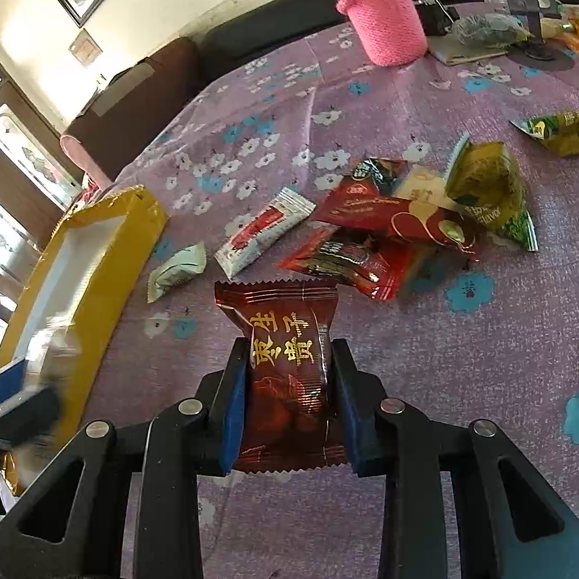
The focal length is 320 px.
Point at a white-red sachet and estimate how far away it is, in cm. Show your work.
Position in the image: (265, 232)
Endpoints: (223, 269), (302, 195)
Apparent size = √((302 - 223)² + (269 - 195)²) = 108 px
Actual size ≈ 7.2 cm
Depth = focal length · actual size / apparent size = 320 · 7.2 / 108 = 21.3 cm
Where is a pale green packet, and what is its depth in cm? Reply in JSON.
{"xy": [176, 268], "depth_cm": 21.0}
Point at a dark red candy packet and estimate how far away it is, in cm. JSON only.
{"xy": [283, 375], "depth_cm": 9.7}
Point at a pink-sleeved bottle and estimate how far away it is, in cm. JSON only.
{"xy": [383, 12], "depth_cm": 23.4}
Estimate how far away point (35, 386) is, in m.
0.098
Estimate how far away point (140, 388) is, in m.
0.182
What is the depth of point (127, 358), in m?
0.205
